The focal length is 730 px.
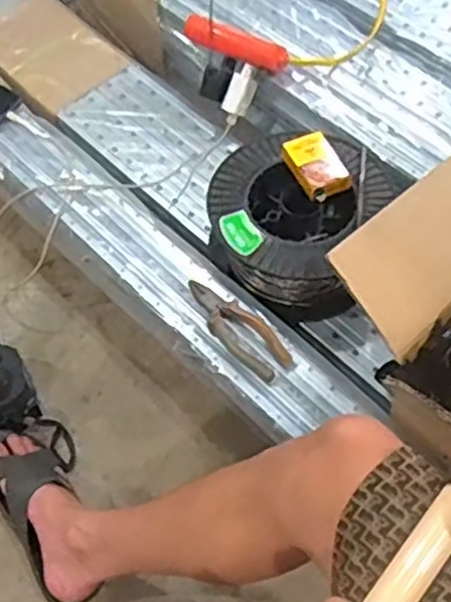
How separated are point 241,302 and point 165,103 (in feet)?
1.454

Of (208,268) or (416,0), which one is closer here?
(208,268)

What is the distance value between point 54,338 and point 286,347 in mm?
387

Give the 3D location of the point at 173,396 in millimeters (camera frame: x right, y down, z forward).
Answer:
(-73, 133, 1012)

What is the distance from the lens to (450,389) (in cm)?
75.9

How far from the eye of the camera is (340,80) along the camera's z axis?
112.7 cm

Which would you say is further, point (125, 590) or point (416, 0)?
point (416, 0)

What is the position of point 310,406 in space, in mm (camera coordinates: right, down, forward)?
(99, 123, 845)

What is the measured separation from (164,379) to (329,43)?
25.43 inches

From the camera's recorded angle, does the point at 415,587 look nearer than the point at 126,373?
Yes

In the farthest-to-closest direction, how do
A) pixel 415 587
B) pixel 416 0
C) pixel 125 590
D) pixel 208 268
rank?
pixel 416 0
pixel 208 268
pixel 125 590
pixel 415 587

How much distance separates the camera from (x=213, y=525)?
0.634 meters

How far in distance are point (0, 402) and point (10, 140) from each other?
390 mm

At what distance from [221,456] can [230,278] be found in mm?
237

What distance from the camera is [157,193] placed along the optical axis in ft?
3.654

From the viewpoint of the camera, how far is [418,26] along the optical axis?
1.300m

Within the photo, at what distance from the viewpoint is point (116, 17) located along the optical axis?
1.316 meters

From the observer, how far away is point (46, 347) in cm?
107.8

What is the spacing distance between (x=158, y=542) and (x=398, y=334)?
0.339 m

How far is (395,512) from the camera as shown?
494mm

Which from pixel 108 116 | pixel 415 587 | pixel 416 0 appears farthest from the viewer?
pixel 416 0

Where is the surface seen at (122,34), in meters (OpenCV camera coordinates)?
(-0.185, -0.471, 1.354)

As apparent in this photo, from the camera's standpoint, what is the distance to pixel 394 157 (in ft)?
3.445
